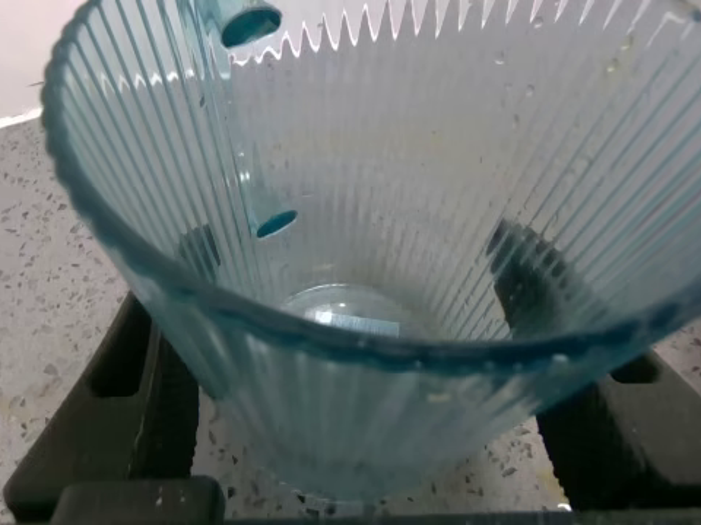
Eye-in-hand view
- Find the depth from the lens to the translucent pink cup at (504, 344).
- translucent pink cup not found
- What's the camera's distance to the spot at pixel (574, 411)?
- 0.086 meters
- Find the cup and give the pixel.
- (414, 277)
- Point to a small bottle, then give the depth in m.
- small bottle not found
